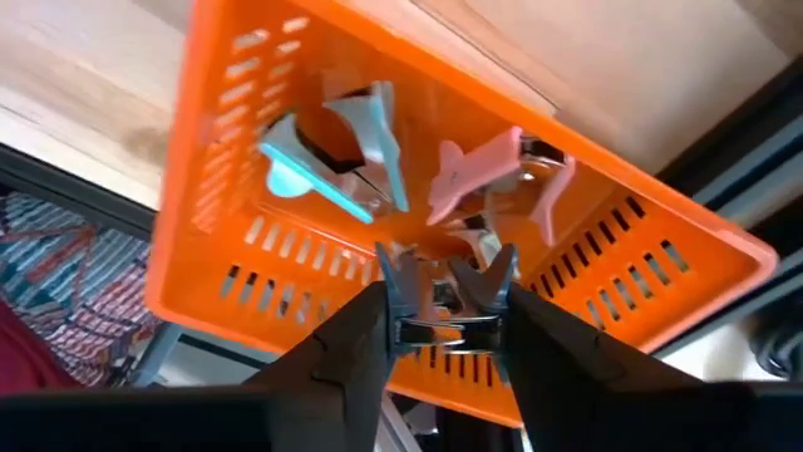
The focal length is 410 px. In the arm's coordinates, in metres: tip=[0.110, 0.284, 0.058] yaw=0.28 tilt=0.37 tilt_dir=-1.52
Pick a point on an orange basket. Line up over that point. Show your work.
Orange basket: at (226, 239)
Spot straight below the gripper: (451, 163)
Error right in the image ≈ -0.079 m
Error up in the image ≈ -0.013 m
Image right, in the arm's axes = (cos(yaw), sin(yaw)) = (cos(0.28), sin(0.28)) = (0.961, 0.276)
Image up, in the arm's axes = (-sin(yaw), cos(yaw)) = (-0.276, 0.961)
Move = error right * image right + error up * image up = -0.079 * (0.961, 0.276) + (-0.013) * (-0.276, 0.961) = (-0.072, -0.034) m
Target = tip + move = (0.110, 0.284) + (-0.072, -0.034) = (0.038, 0.250) m
Length of the move = sqrt((-0.072)^2 + (-0.034)^2) = 0.080 m
Lined up already (within 0.02 m)? 0.080 >= 0.02, so no
